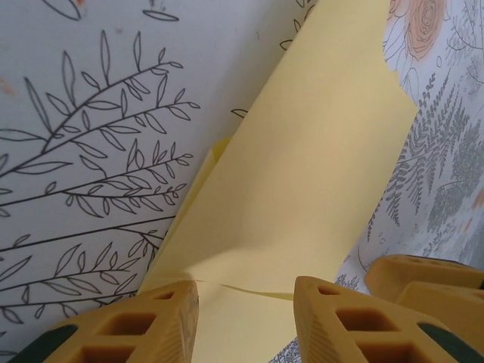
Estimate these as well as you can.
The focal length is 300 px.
The paper at (271, 218) is located 0.027 m from the end effector's fingertips.
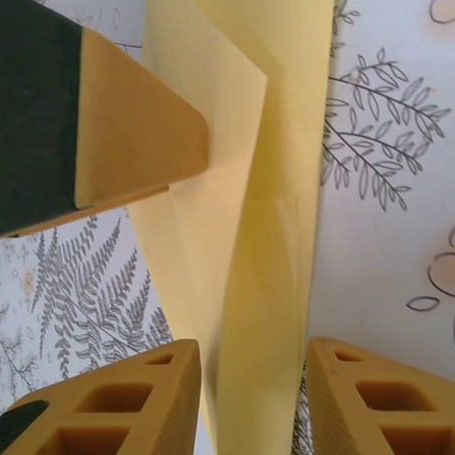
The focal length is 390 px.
The creased yellow paper sheet at (275, 18) is located 0.093 m from the end effector's fingertips.
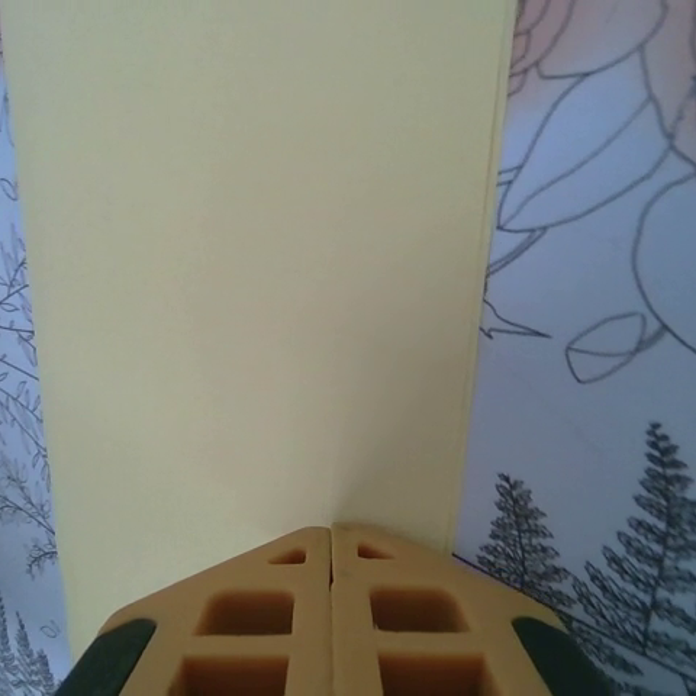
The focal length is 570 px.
The yellow paper at (255, 177) is located 0.062 m from the end effector's fingertips.
